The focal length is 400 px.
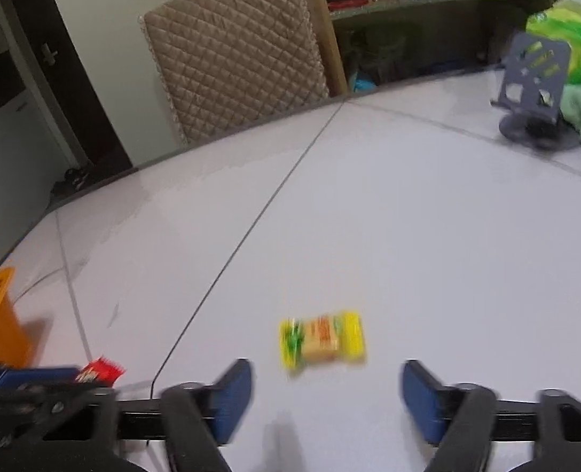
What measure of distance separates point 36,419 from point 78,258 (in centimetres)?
31.2

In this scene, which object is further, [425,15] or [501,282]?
[425,15]

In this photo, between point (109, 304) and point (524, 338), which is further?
point (109, 304)

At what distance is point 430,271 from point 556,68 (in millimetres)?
218

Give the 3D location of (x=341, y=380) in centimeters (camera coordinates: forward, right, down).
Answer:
(20.1, 2.6, 7.7)

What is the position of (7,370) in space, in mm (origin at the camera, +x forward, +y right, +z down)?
(160, -149, 64)

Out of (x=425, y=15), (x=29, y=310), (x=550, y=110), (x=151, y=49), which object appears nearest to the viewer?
(x=550, y=110)

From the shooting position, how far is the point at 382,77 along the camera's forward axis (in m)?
1.15

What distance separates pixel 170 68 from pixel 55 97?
237.1 centimetres

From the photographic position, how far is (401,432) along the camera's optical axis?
0.553 ft

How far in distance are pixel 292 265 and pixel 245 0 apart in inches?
34.95

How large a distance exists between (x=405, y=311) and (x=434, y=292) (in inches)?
0.87

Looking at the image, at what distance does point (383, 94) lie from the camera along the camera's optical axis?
18.58 inches

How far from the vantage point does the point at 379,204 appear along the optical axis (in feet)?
1.00

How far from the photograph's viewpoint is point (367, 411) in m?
0.18

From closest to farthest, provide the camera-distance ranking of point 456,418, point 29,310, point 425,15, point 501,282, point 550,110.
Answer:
point 456,418
point 501,282
point 550,110
point 29,310
point 425,15

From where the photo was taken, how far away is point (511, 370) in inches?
6.77

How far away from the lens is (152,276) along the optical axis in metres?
0.32

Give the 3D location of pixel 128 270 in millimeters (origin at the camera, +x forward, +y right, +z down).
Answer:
(342, -147, 29)

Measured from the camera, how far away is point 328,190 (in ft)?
1.11

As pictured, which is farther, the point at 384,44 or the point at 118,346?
the point at 384,44

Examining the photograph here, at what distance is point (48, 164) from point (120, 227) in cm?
278.3

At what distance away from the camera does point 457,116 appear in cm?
38.4
